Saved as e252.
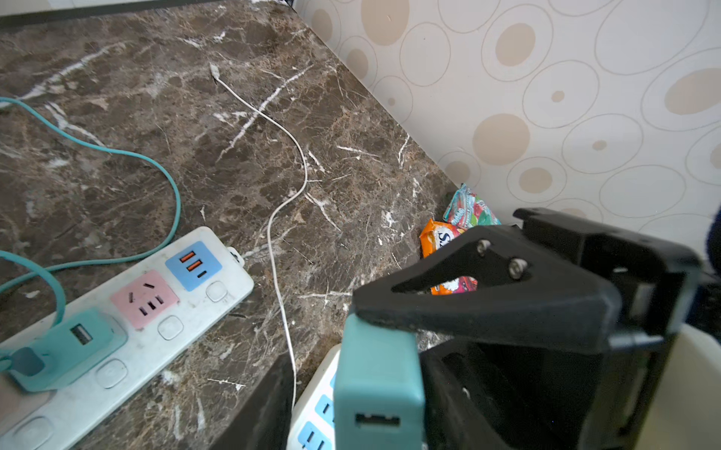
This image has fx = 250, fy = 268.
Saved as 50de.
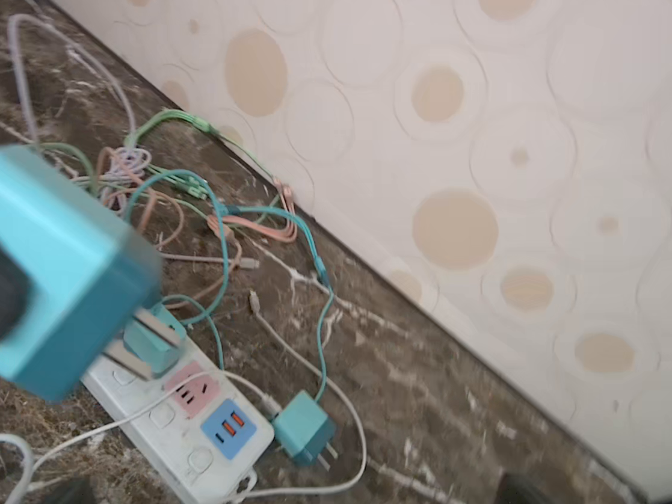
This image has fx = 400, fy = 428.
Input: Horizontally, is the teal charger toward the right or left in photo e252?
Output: left
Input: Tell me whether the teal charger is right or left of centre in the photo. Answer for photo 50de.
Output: left
